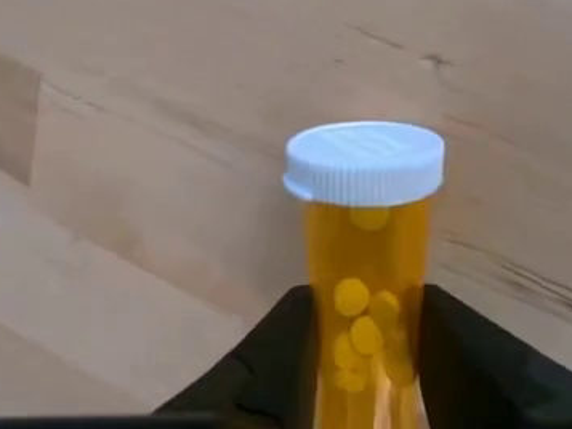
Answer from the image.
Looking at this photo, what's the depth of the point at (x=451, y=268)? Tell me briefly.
The z-distance from the camera to the point at (x=451, y=268) is 9.8 centimetres.
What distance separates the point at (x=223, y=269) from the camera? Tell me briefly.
In this image, the depth of the point at (x=223, y=269) is roughly 11.6 centimetres.
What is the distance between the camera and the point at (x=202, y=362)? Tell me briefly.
From the lens, the point at (x=202, y=362) is about 12.8 centimetres away.
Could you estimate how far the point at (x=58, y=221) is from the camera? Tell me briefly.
The estimated depth of the point at (x=58, y=221) from the camera is 12.8 centimetres.
